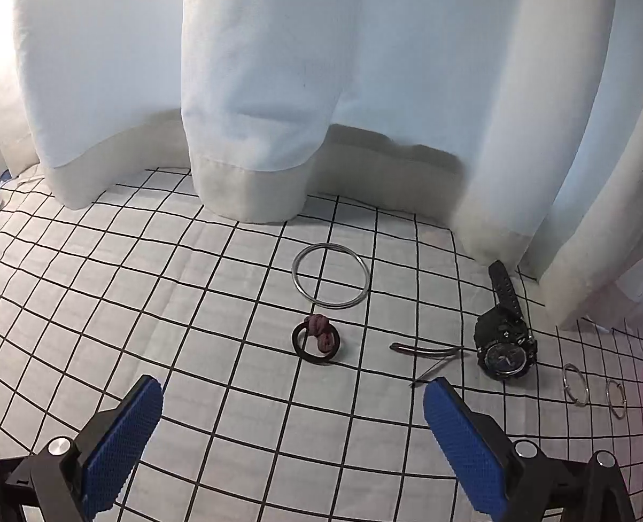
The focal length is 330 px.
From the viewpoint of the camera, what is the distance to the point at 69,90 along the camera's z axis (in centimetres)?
22.6

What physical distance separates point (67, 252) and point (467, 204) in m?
0.434

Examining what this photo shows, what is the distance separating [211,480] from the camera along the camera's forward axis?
177 mm

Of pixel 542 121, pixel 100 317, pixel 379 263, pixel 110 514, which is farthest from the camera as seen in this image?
pixel 379 263

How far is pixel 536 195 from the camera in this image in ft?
0.812

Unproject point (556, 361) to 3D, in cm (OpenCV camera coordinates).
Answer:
(25.8, 10.1, 27.7)

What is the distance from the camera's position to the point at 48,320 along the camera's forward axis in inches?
8.83

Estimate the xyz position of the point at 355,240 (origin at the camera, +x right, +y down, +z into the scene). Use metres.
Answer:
(0.035, -0.021, 0.336)

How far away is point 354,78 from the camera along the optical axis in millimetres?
285

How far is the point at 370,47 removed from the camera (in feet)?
0.844

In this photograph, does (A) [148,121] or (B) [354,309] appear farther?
(A) [148,121]

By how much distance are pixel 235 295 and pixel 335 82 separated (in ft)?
0.669

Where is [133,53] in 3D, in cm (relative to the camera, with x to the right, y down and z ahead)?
(-18.9, -22.5, 25.3)

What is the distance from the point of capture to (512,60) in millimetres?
194

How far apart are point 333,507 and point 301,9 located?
35.2 cm

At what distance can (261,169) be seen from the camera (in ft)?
0.927

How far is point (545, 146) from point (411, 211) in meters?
0.190

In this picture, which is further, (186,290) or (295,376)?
(186,290)

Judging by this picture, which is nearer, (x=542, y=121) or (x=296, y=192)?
(x=542, y=121)

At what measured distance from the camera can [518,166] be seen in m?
0.241

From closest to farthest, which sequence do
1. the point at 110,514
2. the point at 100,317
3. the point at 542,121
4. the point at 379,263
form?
the point at 110,514, the point at 542,121, the point at 100,317, the point at 379,263

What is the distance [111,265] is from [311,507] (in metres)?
0.277

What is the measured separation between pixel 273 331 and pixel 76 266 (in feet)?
0.708
